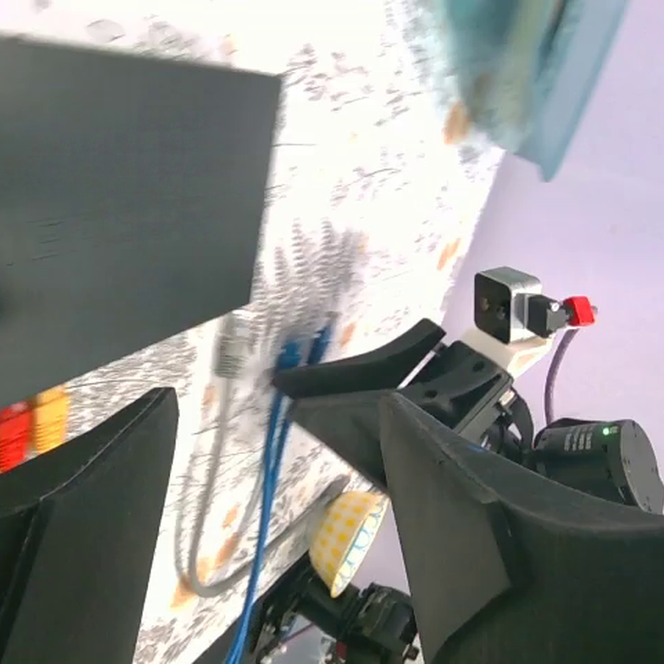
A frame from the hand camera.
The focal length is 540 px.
| left/right shift for the switch near (44, 208) | Left: 6.3 cm. |
| forward TCP travel left to the switch near (44, 208) | 3.8 cm. |
